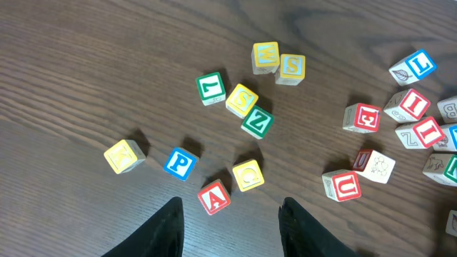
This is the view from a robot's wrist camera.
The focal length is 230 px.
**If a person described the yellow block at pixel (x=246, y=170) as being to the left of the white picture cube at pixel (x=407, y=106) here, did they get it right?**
yes

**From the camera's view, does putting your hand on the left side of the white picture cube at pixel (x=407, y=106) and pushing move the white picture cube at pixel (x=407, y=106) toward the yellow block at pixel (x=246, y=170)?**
no

